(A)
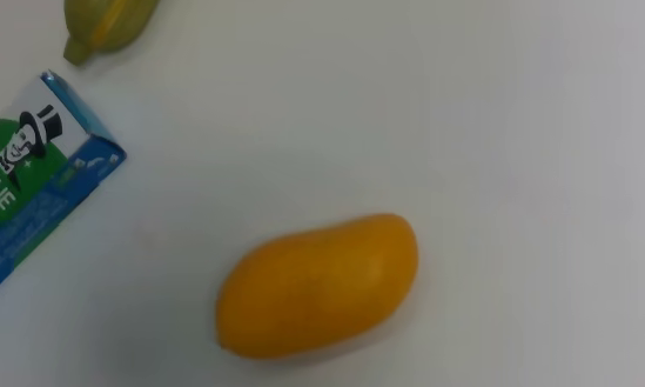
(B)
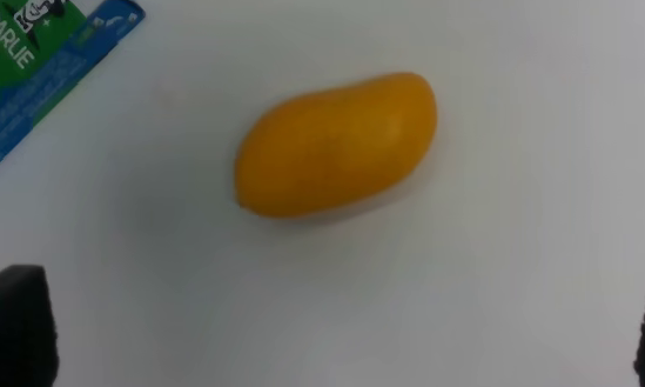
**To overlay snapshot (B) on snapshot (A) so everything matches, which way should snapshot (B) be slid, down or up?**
Down.

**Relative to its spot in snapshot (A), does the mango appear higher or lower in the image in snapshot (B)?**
Higher.

